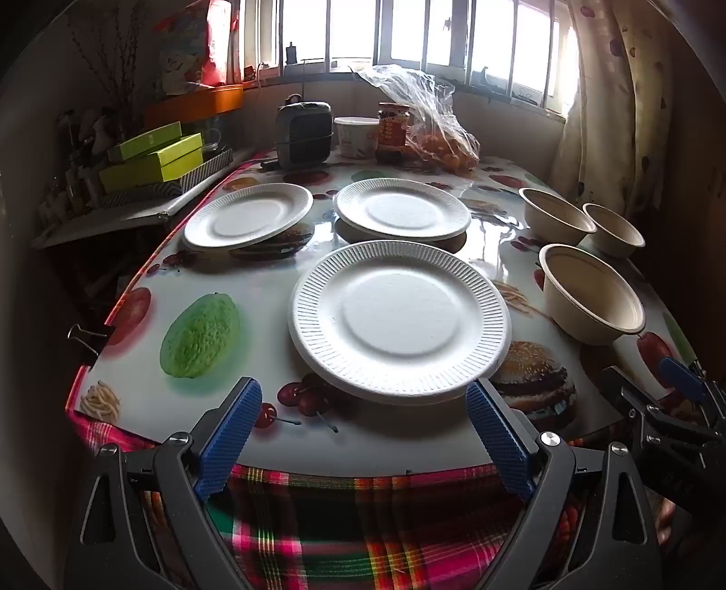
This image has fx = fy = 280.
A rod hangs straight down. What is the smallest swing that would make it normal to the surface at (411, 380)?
Approximately 26 deg
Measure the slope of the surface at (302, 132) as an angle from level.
Approximately 87 deg
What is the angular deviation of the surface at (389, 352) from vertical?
Approximately 87 deg
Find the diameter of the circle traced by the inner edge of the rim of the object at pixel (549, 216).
Approximately 12.3 centimeters
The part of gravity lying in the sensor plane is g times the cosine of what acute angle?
Approximately 42 deg
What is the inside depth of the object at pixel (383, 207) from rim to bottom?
Approximately 1.4 centimeters
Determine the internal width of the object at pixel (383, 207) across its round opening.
Approximately 15.5 centimeters
